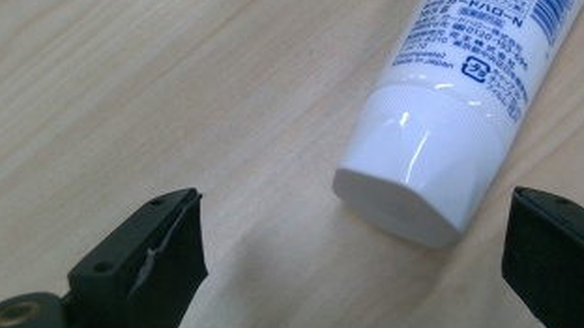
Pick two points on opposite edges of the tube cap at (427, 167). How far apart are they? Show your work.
Real size ≈ 3.3 cm
Edge pixels: (356, 133), (483, 194)
Apparent size = √((483 - 356)² + (194 - 133)²) = 141 px
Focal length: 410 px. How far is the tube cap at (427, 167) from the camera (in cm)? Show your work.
Depth = focal length · real size / apparent size = 410 · 3.3 / 141 = 9.6 cm
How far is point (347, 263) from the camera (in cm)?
12.6
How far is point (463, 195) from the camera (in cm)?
9.3
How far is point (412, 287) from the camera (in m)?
0.124
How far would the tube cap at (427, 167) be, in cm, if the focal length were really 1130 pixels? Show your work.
Depth = focal length · real size / apparent size = 1130 · 3.3 / 141 = 26.4 cm
